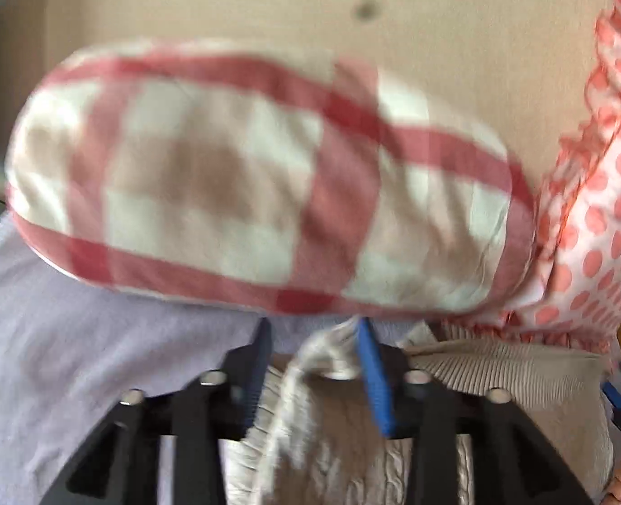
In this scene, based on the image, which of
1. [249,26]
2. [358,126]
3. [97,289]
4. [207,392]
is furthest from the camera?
[249,26]

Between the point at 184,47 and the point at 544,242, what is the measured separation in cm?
32.2

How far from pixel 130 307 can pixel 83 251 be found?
0.185ft

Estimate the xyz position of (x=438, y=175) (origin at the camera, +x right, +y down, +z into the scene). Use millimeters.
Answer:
(76, -47, 150)

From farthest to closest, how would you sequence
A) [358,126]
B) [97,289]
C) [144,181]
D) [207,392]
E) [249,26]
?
[249,26] → [97,289] → [358,126] → [144,181] → [207,392]

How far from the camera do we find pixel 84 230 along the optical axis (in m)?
0.12

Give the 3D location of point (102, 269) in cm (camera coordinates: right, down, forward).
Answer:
(-13.0, 0.9, 13.8)

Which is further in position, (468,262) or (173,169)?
(468,262)

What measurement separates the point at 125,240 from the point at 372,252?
136 mm

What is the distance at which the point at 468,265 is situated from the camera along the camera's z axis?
156 millimetres

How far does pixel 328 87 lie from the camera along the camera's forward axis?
147 mm

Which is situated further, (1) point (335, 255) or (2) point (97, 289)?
(2) point (97, 289)

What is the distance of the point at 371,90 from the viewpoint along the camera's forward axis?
0.17 metres

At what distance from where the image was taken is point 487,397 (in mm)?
63

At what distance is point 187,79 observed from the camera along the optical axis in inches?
4.77

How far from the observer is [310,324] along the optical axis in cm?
20.0

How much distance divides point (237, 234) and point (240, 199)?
0.058 ft

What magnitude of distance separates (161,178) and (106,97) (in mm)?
73

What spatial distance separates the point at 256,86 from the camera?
130mm

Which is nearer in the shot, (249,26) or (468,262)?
(468,262)

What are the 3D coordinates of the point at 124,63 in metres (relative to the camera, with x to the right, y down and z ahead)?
(-0.122, -0.125, 0.119)

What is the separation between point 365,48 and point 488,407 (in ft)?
0.87

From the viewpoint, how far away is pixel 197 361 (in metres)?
0.16
